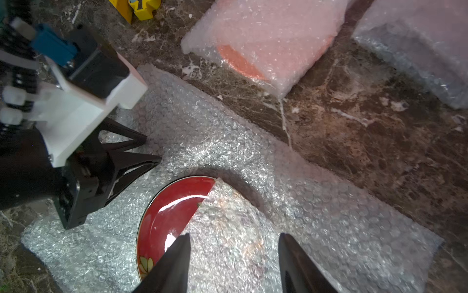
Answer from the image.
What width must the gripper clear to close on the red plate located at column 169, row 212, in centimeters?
5.1 cm
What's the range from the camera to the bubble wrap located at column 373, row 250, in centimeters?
17.2 cm
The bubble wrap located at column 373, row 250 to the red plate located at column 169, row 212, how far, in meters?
0.230 m
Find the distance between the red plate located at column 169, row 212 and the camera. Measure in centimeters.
20.6 cm
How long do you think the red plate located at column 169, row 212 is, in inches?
4.6 in
